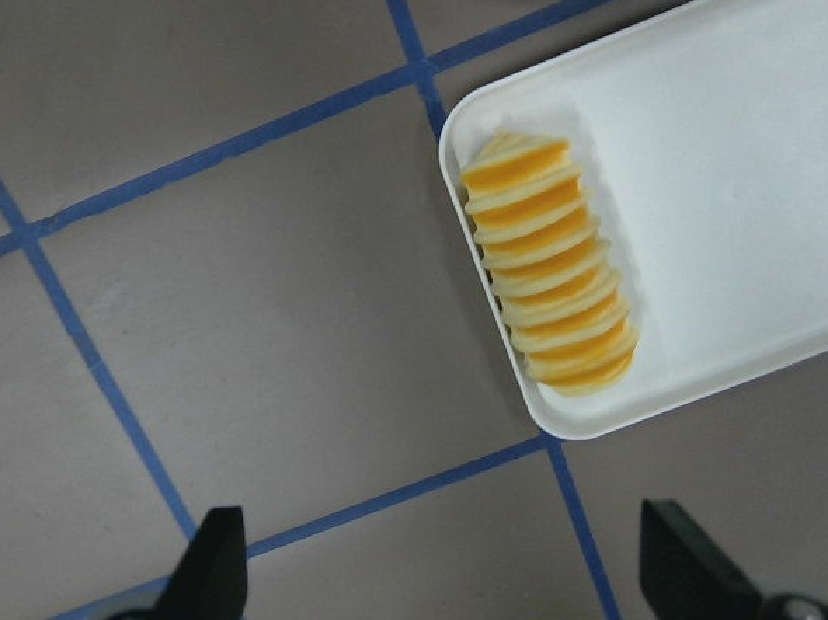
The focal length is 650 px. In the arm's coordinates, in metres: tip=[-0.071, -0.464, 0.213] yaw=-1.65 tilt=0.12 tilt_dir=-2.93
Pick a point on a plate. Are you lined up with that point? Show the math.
Plate: pixel (693, 114)
Spot straight below the gripper: (397, 297)
Offset right in the image ≈ 0.165 m
Offset up in the image ≈ 0.099 m
Image right, in the arm's axes = (cos(yaw), sin(yaw)) = (cos(-1.65), sin(-1.65)) = (-0.079, -0.997)
Image up, in the arm's axes = (-sin(yaw), cos(yaw)) = (0.997, -0.079)
Move = offset right · image right + offset up · image up = 0.165 · (-0.079, -0.997) + 0.099 · (0.997, -0.079) = (0.086, -0.172) m
Target = tip + move = (-0.071, -0.464) + (0.086, -0.172) = (0.015, -0.636) m
Distance to move = √(0.086² + (-0.172)²) = 0.192 m
Lined up (within 0.02 m)? 0.192 ≥ 0.02, so no
